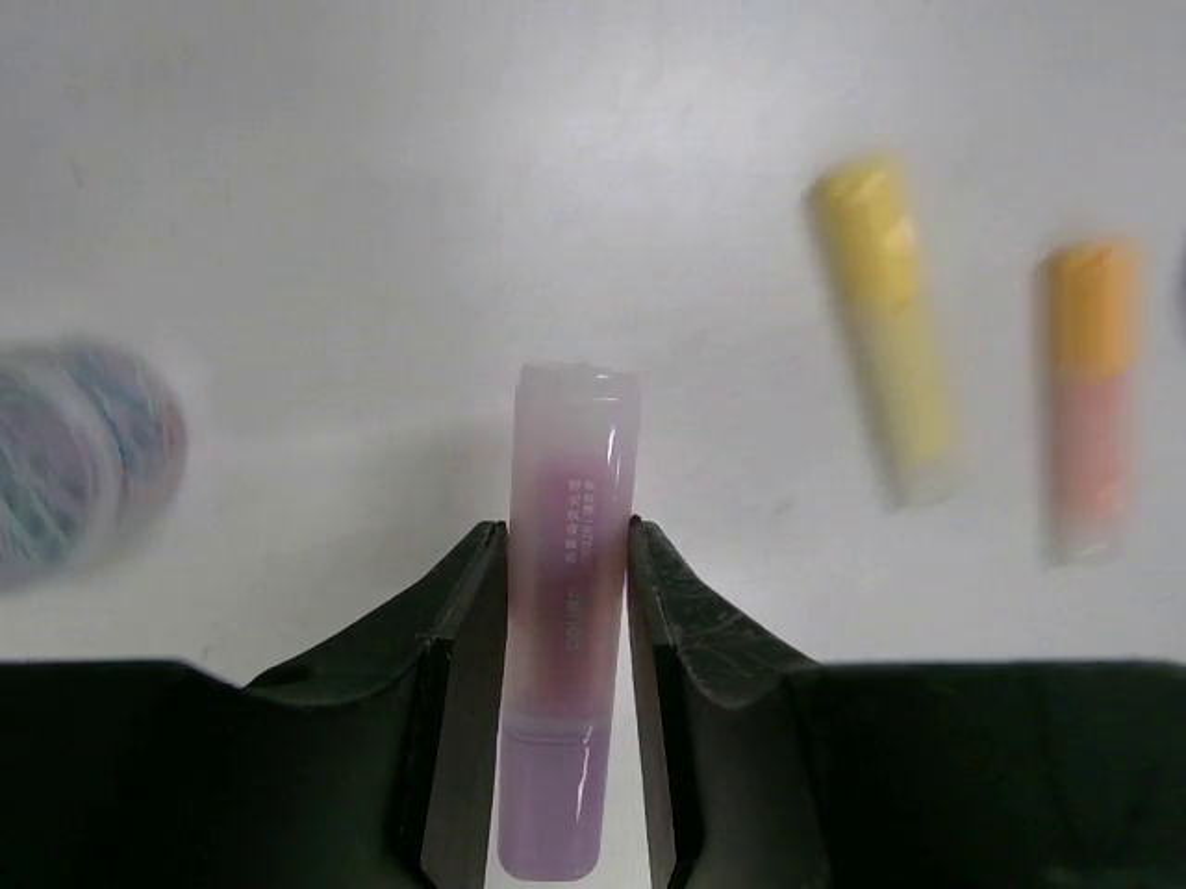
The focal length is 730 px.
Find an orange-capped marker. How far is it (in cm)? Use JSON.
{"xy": [1090, 399], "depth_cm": 27.4}
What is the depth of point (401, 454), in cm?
23.9
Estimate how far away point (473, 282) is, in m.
0.233
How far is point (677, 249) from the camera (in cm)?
24.2
